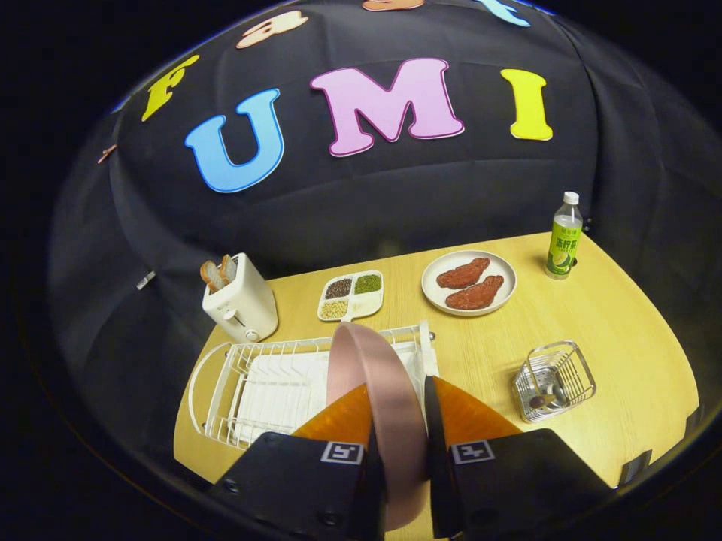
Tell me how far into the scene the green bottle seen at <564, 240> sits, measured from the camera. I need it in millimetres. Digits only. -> 351
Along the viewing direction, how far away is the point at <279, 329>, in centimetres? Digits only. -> 54.3
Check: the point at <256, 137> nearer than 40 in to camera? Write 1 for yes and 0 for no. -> 1
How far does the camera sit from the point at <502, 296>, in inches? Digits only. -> 16.5
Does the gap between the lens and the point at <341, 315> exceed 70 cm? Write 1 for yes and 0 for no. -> 0
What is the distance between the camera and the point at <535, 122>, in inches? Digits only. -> 17.4
